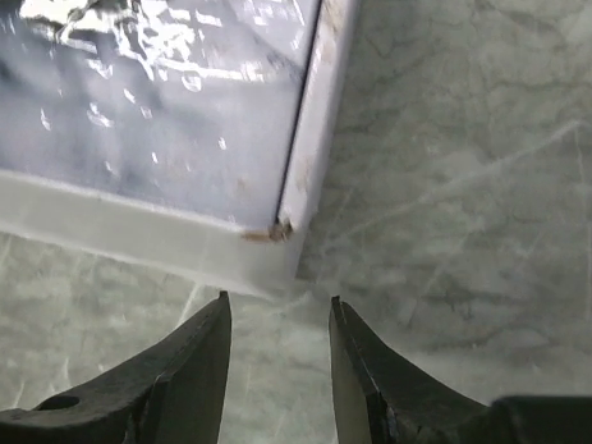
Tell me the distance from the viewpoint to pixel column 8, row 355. I'd estimate 21.2 centimetres.
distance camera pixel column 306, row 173 About 12.0 centimetres.
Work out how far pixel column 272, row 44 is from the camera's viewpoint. Maybe 11.0 centimetres.
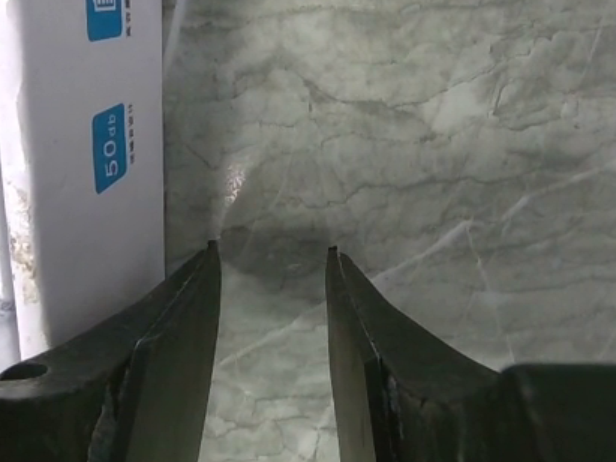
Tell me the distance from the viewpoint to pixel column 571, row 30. I'd estimate 12.7 centimetres.
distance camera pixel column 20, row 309 About 9.8 centimetres.
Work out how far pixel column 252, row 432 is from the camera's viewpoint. Maybe 18.1 centimetres.
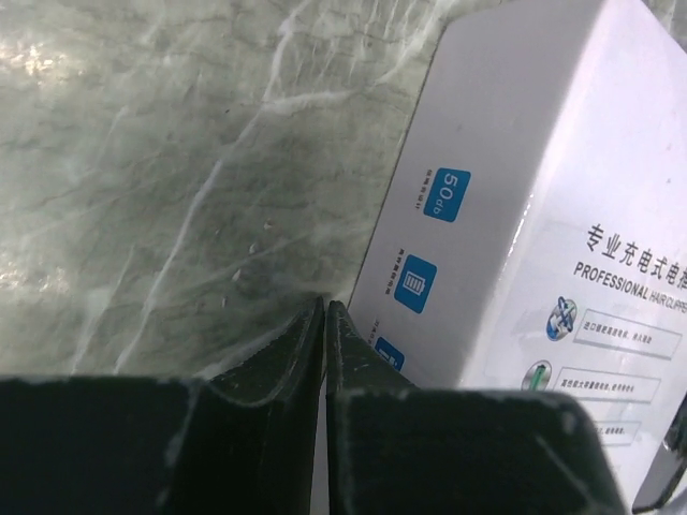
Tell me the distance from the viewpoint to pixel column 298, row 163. I'd estimate 13.7 centimetres.
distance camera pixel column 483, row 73 About 12.6 centimetres.
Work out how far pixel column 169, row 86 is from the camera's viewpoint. Maybe 11.3 centimetres.
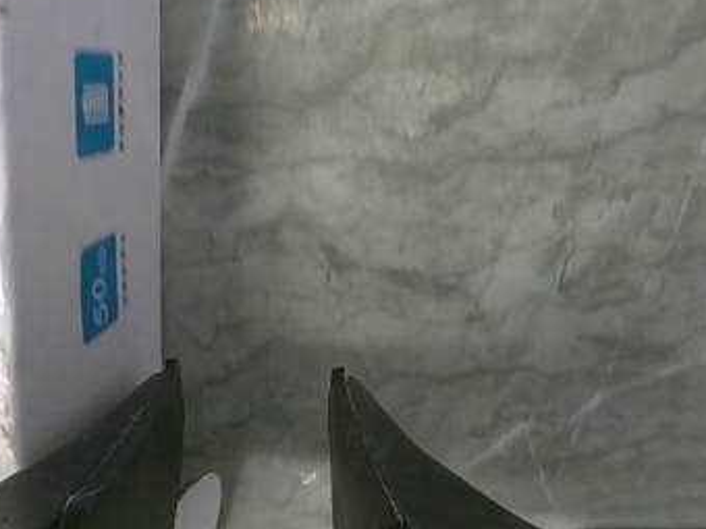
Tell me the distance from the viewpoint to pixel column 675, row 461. I'd estimate 15.9 centimetres.
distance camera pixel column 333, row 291 About 15.9 centimetres.
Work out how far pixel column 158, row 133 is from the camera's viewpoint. Maybe 15.2 centimetres.
